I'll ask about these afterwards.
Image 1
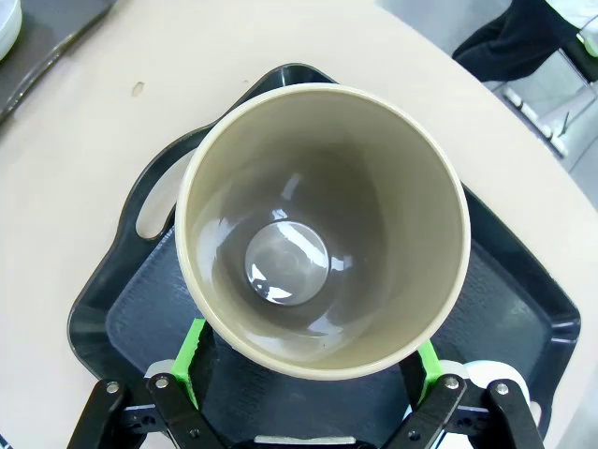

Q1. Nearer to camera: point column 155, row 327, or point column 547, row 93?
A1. Closer: point column 155, row 327

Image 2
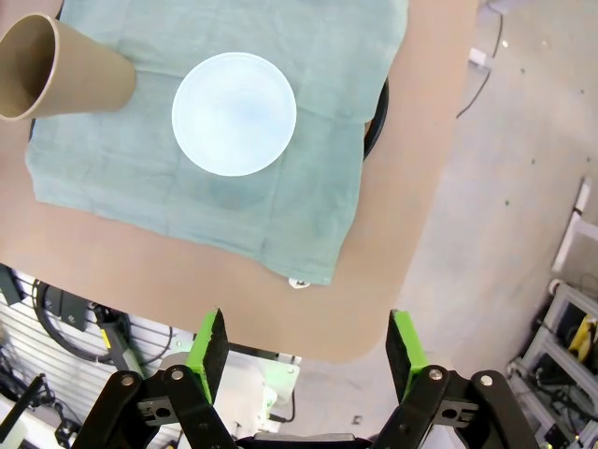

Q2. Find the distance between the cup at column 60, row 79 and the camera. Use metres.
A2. Around 0.183 meters.

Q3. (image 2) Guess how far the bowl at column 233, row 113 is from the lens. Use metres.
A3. It's roughly 0.289 meters from the lens.

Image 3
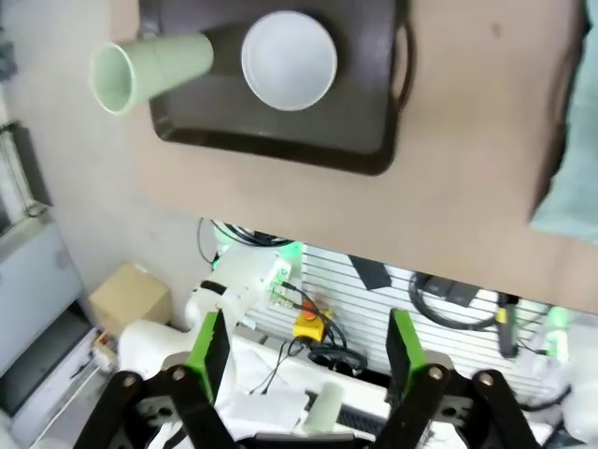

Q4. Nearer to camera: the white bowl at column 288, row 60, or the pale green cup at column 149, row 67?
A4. The pale green cup is closer to the camera.

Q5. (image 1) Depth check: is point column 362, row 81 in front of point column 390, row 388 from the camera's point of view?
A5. No

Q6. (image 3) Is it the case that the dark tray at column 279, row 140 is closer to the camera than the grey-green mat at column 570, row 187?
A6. No

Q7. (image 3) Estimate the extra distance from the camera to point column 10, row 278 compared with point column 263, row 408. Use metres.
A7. Estimated 1.789 meters.

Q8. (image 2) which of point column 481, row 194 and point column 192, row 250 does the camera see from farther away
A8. Point column 481, row 194 sits farther back.

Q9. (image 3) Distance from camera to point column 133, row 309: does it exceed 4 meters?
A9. No

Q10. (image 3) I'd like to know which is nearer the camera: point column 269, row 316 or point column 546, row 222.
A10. Point column 546, row 222 is closest.

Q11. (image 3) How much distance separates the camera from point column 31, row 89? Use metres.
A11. Its depth is about 2.050 meters.

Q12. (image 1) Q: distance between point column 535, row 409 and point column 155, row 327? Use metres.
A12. My estimate is 0.354 meters.

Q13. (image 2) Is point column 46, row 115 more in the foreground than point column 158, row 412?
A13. No

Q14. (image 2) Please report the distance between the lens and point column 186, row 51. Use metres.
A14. 0.315 meters, roughly.

